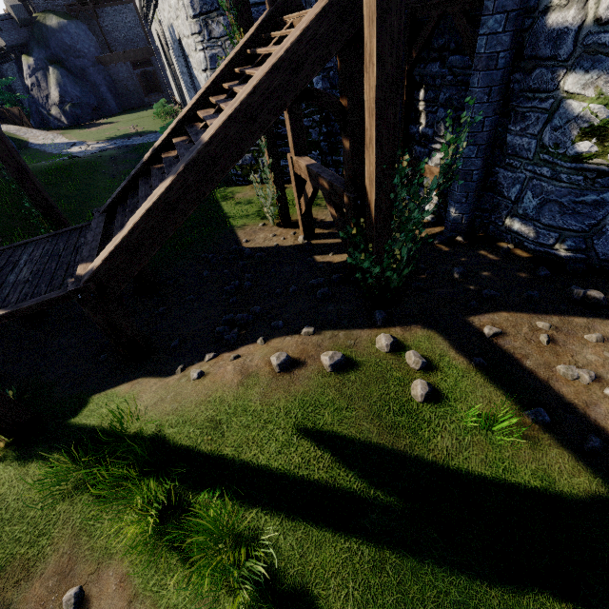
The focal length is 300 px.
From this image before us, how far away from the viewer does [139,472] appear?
3691 millimetres

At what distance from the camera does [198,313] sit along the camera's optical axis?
7215 millimetres

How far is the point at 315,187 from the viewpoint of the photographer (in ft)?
24.6

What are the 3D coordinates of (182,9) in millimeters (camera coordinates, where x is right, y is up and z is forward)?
(-4408, 10651, 10977)

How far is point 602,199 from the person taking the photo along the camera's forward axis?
17.0 feet

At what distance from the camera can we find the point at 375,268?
5.27 meters

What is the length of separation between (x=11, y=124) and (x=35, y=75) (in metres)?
6.75

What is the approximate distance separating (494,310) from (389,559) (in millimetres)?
4107

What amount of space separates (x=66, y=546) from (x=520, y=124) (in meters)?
9.30

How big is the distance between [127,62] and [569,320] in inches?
2118

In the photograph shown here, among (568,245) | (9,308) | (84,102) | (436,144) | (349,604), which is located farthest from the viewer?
(84,102)

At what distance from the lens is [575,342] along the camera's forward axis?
180 inches

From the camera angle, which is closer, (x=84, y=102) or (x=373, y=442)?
(x=373, y=442)

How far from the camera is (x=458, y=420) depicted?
13.1 ft

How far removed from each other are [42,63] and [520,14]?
5279cm

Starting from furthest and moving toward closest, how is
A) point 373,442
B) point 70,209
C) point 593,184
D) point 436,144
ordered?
point 70,209
point 436,144
point 593,184
point 373,442

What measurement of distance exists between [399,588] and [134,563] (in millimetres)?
2542

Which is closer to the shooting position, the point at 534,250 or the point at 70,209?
the point at 534,250

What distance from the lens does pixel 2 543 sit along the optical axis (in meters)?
3.44

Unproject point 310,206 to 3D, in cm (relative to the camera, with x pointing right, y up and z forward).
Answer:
(18, 279, 870)

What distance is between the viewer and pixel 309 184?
758 cm

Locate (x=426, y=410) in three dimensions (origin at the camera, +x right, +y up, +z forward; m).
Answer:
(1.65, -1.43, 4.11)

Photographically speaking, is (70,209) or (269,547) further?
(70,209)
